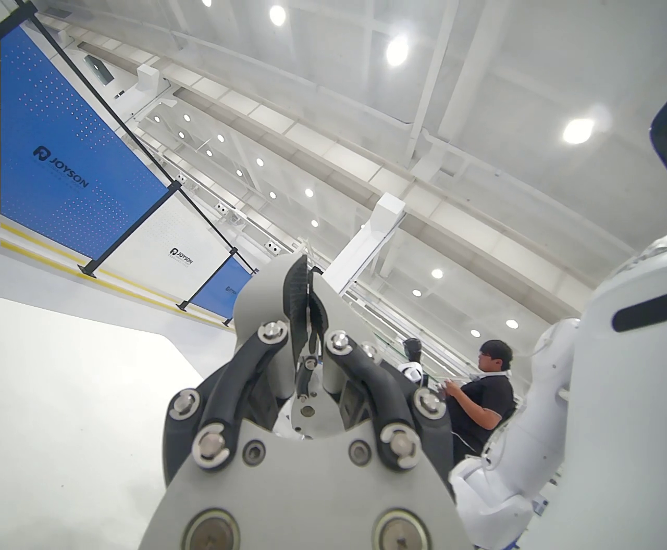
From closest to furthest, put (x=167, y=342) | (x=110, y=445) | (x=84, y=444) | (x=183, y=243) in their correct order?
(x=84, y=444) < (x=110, y=445) < (x=167, y=342) < (x=183, y=243)

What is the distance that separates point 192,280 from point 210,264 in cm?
31.8

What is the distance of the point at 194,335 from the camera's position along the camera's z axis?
291.2 centimetres

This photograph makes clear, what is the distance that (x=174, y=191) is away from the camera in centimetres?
233.6

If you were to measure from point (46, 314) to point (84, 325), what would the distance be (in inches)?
2.84

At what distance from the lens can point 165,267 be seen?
2.82 meters

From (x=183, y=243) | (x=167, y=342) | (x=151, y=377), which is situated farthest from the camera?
(x=183, y=243)

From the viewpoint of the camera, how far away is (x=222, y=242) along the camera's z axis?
331.0 cm

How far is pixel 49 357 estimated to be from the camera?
33.7 centimetres

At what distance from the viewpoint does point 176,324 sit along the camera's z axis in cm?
276.0

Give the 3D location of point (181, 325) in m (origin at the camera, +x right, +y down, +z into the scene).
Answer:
(-1.557, 0.552, 2.853)

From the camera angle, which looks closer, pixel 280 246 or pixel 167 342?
pixel 167 342

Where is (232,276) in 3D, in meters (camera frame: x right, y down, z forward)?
(-1.327, -0.013, 3.967)

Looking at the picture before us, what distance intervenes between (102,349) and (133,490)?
0.28 metres

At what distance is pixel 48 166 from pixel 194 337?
6.648 ft

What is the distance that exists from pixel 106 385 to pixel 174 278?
3.00m

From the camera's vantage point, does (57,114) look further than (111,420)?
Yes

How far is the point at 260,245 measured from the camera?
647.5cm

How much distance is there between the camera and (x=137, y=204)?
6.986 feet

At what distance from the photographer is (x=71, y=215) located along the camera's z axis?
1.76m

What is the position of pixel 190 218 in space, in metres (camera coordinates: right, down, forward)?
(-1.362, -0.643, 2.676)

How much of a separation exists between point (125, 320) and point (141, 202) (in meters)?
1.03
